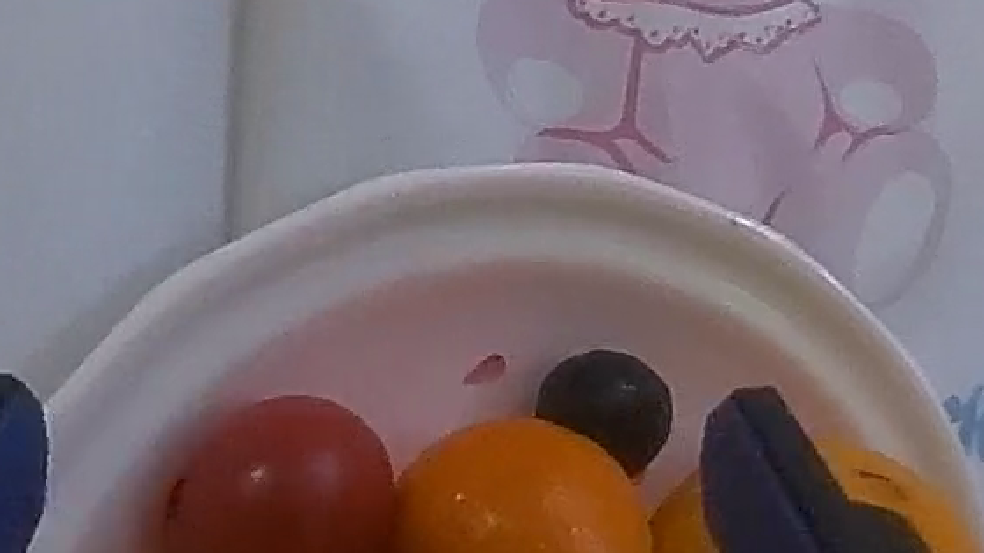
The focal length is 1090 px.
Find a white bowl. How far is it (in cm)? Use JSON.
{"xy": [188, 325], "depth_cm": 15.1}
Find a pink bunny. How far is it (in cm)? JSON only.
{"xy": [689, 27], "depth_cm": 20.9}
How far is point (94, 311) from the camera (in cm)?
15.8
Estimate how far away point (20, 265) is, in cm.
15.5
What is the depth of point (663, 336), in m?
0.186
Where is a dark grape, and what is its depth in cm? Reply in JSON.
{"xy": [603, 406], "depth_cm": 17.2}
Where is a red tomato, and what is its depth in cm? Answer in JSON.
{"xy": [285, 497], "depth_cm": 14.4}
